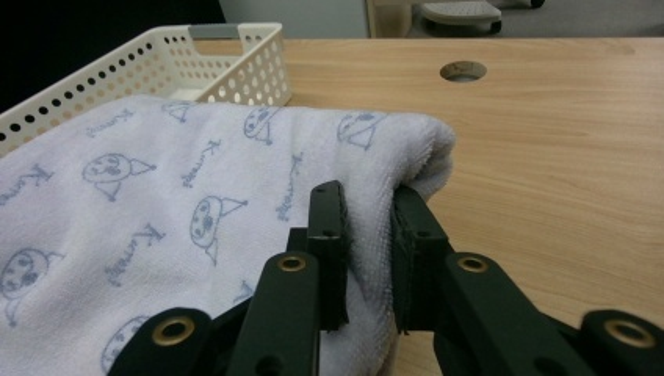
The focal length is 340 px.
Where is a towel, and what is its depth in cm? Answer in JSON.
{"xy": [155, 191], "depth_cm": 13.6}
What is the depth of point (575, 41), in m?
0.38
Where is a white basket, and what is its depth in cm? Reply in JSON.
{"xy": [157, 66], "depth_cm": 44.6}
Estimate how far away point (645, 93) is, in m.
0.29
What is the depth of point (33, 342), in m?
0.10
